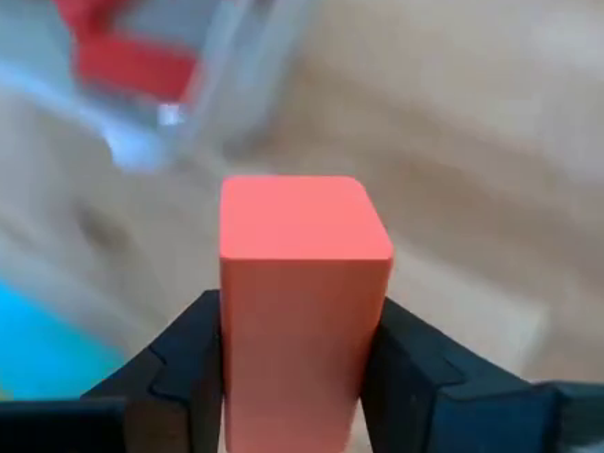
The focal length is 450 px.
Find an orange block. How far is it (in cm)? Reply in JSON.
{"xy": [306, 241], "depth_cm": 7.5}
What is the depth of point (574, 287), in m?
0.171
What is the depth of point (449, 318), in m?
0.188
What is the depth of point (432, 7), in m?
0.177
